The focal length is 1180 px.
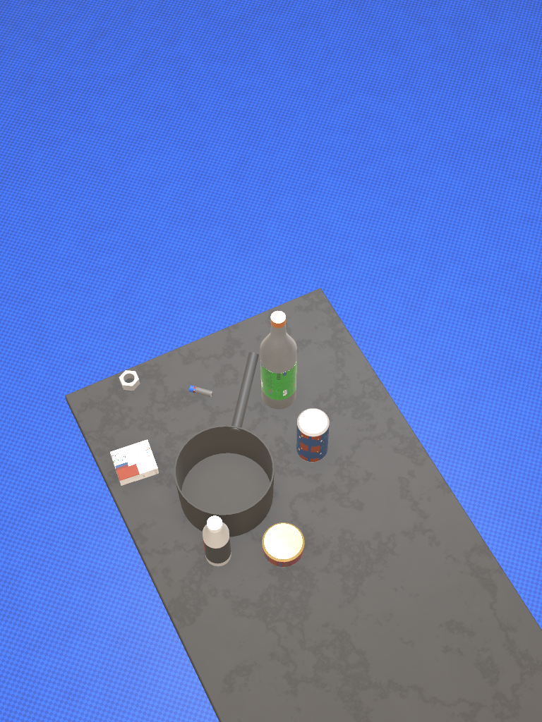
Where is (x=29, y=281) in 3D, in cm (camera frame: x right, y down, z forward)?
(-74.4, -24.4, 364.5)

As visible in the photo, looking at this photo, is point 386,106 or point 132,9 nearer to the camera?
point 386,106

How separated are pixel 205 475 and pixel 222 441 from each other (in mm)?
82

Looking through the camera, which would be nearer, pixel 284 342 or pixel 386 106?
pixel 284 342

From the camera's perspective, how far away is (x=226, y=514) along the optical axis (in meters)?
2.311

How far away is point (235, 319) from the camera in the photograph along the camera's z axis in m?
3.563

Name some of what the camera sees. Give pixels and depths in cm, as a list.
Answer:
- box (134, 462): 247.2 cm
- can (283, 544): 236.2 cm

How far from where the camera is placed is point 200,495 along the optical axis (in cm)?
245.5

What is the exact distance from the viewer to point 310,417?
2416mm

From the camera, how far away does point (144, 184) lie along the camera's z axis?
384.7cm

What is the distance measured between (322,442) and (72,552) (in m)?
1.036

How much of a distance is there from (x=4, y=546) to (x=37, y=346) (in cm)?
64.0

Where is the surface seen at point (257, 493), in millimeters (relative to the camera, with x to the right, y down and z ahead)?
(-29, 275, 2457)

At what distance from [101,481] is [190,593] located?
993 millimetres

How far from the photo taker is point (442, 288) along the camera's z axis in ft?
11.864

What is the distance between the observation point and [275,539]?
2.368m

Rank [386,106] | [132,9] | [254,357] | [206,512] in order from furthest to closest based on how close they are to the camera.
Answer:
[132,9], [386,106], [254,357], [206,512]

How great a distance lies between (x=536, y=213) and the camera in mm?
3768
